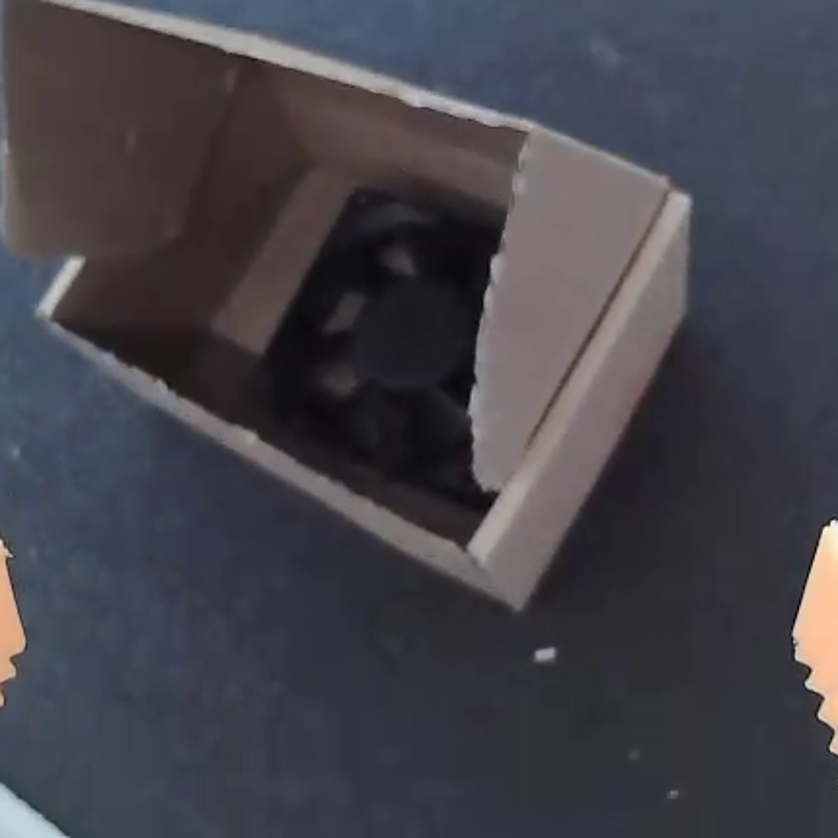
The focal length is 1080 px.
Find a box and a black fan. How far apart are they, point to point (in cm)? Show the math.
Box: pixel (184, 156), depth: about 37.1 cm
Black fan: pixel (371, 355), depth: about 37.6 cm
Difference in the image plane: about 9.8 cm
Depth difference = 37.6 - 37.1 = 0.5 cm
Distance = sqrt(difference in the image plane^2 + depth difference^2) = sqrt(9.8^2 + 0.5^2) = 9.8 cm
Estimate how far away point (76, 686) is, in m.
0.39
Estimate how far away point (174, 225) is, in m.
0.38
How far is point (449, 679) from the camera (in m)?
0.36
